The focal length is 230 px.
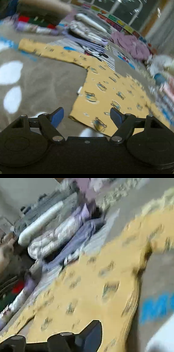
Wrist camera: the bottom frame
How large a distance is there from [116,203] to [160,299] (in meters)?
0.579

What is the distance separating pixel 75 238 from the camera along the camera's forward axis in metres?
0.681

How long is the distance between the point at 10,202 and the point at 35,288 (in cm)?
202.7

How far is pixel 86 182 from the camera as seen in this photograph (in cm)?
164.0

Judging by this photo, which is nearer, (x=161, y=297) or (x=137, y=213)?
(x=161, y=297)

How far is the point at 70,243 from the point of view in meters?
0.693

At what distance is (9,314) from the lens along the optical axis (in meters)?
0.714

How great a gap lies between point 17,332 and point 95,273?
26.6 centimetres

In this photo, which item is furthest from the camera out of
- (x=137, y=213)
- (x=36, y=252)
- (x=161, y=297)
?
(x=36, y=252)

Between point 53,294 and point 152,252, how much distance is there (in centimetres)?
26.6

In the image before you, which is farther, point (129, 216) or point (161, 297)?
point (129, 216)

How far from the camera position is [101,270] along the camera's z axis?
37.1 centimetres

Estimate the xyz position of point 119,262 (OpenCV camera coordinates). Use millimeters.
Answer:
(49, -3, 340)

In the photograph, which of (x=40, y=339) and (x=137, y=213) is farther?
(x=137, y=213)

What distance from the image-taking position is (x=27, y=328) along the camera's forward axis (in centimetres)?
47.4

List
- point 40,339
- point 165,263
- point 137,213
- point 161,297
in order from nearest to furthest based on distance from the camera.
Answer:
1. point 161,297
2. point 165,263
3. point 40,339
4. point 137,213

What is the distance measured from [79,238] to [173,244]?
0.434m

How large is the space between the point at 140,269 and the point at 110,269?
0.077 meters

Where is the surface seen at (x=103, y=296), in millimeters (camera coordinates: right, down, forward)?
(21, 41, 300)

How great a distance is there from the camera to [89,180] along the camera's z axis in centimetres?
160.4

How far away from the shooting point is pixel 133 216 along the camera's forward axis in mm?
471

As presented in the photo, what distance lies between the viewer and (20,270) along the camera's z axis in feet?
2.462

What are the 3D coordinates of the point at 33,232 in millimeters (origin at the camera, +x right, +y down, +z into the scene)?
(-173, -102, 709)
